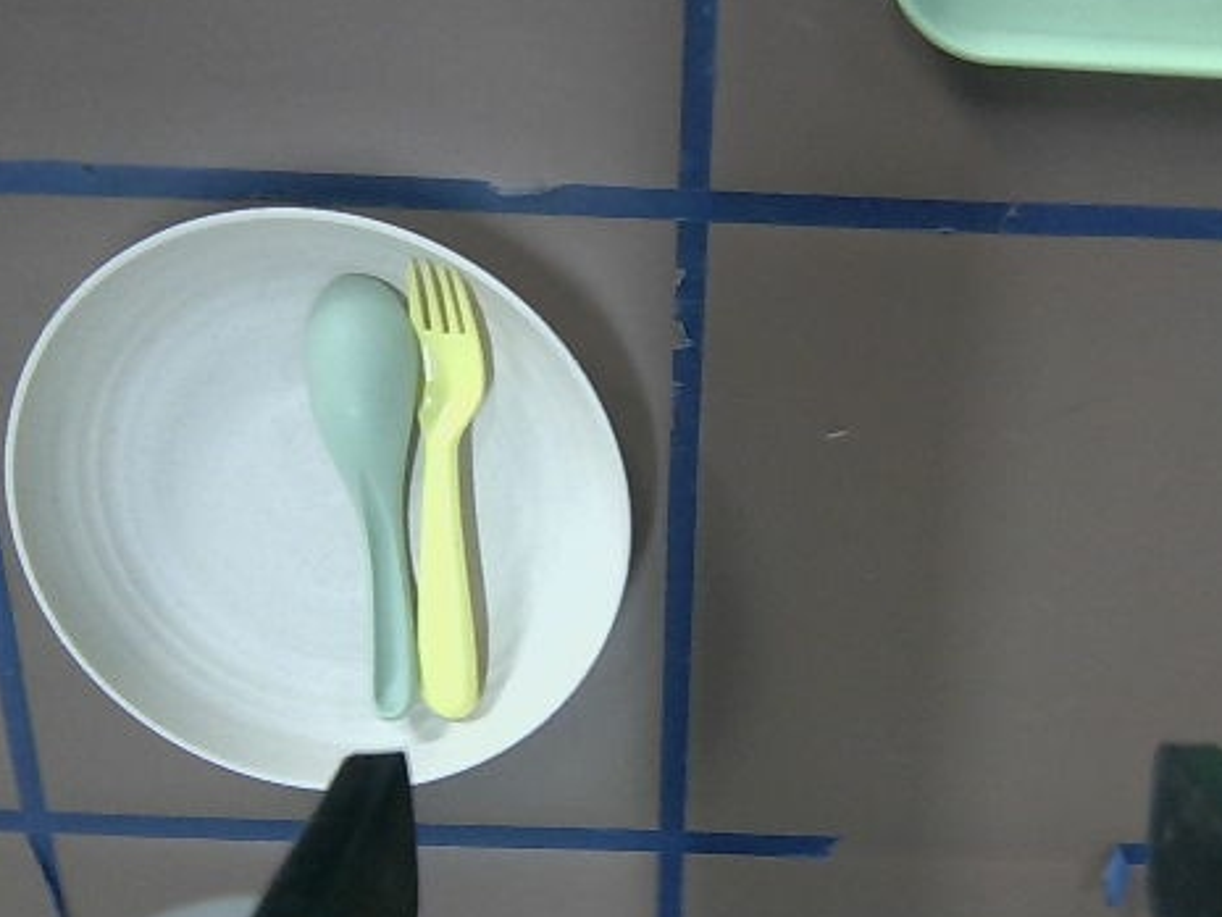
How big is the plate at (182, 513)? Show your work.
Real size ≈ 20.0 cm
Opposite edges: (9, 497), (626, 497)
Apparent size = 626 - 9 = 617 px
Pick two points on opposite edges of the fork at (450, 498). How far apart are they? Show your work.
Real size ≈ 15.5 cm
Opposite edges: (446, 266), (454, 718)
Apparent size = √((454 - 446)² + (718 - 266)²) = 452 px
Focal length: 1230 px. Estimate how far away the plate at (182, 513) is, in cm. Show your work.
Depth = focal length · real size / apparent size = 1230 · 20.0 / 617 = 39.9 cm
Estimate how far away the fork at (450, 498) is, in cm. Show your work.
Depth = focal length · real size / apparent size = 1230 · 15.5 / 452 = 42.2 cm
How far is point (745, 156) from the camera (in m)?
0.384
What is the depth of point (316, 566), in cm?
43.0
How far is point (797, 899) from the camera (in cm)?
47.7
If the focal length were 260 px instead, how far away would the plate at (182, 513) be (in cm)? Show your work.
Depth = focal length · real size / apparent size = 260 · 20.0 / 617 = 8.4 cm
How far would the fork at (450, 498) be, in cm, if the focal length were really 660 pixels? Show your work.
Depth = focal length · real size / apparent size = 660 · 15.5 / 452 = 22.6 cm
